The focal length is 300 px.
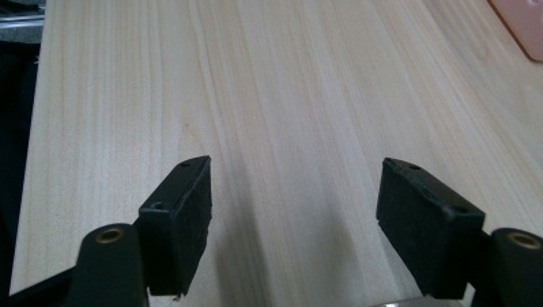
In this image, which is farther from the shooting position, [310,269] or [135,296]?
[310,269]

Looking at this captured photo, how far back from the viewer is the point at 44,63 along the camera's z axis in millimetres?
148

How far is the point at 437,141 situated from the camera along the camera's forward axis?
14.3 centimetres

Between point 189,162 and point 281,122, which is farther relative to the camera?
point 281,122

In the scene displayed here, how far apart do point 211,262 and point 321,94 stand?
95 mm

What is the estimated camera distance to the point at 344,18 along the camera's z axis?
175 mm

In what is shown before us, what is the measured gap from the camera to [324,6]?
0.179 m

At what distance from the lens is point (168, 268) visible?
0.067 meters

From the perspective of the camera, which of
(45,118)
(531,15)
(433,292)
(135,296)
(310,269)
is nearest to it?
(135,296)

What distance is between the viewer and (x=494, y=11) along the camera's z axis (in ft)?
0.608

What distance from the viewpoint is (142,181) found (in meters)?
0.125

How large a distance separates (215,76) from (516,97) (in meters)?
0.159

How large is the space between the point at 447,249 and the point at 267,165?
3.11 inches

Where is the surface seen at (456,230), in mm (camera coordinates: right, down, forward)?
(41, 17, 65)

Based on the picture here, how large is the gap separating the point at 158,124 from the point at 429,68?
0.476ft

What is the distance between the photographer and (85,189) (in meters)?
0.122

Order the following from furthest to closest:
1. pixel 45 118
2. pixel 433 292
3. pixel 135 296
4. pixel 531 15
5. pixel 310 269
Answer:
pixel 531 15
pixel 45 118
pixel 310 269
pixel 433 292
pixel 135 296

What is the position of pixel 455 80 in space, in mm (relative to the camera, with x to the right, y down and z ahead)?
(99, -39, 160)

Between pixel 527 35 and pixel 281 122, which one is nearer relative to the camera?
pixel 281 122

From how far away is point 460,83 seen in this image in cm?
16.0

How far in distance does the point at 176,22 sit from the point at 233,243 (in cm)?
12.6

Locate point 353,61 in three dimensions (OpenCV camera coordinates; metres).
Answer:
(0.044, -0.050, 0.161)

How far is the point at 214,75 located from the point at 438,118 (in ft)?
0.378
